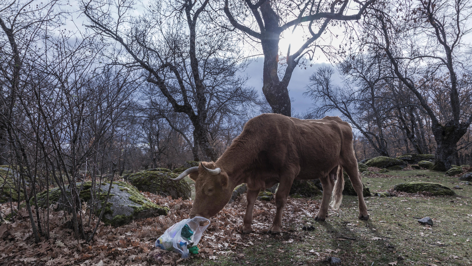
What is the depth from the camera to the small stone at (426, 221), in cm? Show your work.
Opposite edges: (417, 220), (433, 222)
Actual size parallel to the image plane ≈ 34.7 cm
Size in pixels = √((433 - 417)² + (222 - 220)²) = 16 px
Focal length ≈ 240 px
Distance = focal length · actual size / size in pixels = 240 · 34.7 / 16 = 520.5 cm
